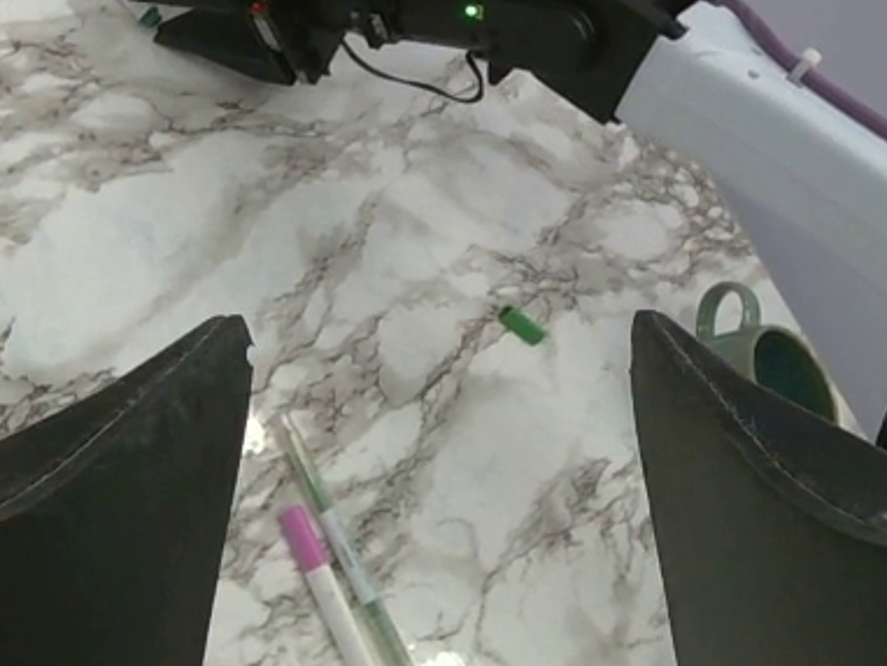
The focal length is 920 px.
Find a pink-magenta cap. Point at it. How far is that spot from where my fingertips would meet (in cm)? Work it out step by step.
Where the fingertips would meet: pixel (439, 333), depth ~ 14.9 cm
Pink-magenta cap: pixel (303, 543), depth ~ 43.7 cm
Forward = object depth - fingertip depth = 43.7 - 14.9 = 28.8 cm
Right of the fingertips ~ -7.8 cm
Down from the fingertips ~ 13.7 cm
Total distance = sqrt(forward**2 + right**2 + down**2) = sqrt(28.8**2 + (-7.8)**2 + 13.7**2) = 32.8 cm
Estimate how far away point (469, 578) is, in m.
0.490
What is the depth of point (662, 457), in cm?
12.2
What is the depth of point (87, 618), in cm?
8.7
